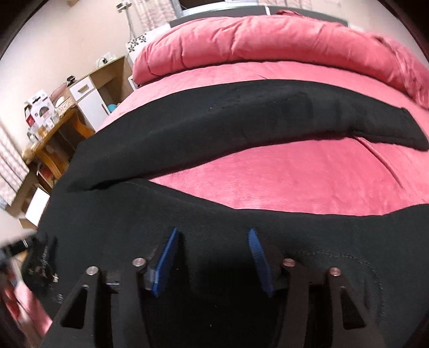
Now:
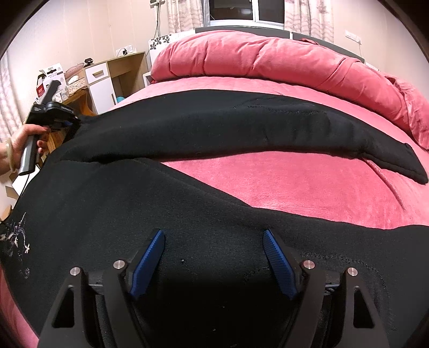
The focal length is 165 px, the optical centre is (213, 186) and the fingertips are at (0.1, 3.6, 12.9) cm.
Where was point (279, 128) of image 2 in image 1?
[256, 124]
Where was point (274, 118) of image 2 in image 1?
[250, 115]
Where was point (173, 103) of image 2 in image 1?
[154, 113]
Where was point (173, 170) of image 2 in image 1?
[161, 187]
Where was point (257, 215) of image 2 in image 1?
[241, 217]
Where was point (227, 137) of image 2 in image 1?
[206, 144]
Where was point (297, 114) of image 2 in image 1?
[272, 105]
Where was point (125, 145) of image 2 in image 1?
[118, 169]
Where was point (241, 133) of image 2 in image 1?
[219, 137]
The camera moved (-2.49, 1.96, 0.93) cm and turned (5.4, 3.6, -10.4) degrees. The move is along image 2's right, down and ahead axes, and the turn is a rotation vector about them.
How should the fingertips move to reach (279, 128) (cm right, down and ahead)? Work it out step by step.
Same point in image 1: (256, 124)
Lens distortion: too large to triangulate
Depth by eye ≈ 15.7 cm
Right of the camera ≈ 7.1 cm
Down from the camera ≈ -6.2 cm
Offset = (right, down, depth) − fingertips = (7.1, -6.2, 15.7) − (0.1, 3.6, 12.9) = (7.0, -9.8, 2.8) cm
Between the fingers? no
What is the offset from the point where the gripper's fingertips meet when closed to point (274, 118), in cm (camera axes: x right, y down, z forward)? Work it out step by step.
Same point in image 1: (250, 115)
Lens distortion: too large to triangulate
Depth by eye ≈ 15.5 cm
Right of the camera ≈ 6.5 cm
Down from the camera ≈ -7.2 cm
Offset = (right, down, depth) − fingertips = (6.5, -7.2, 15.5) − (0.1, 3.6, 12.9) = (6.4, -10.8, 2.6) cm
Between the fingers? no
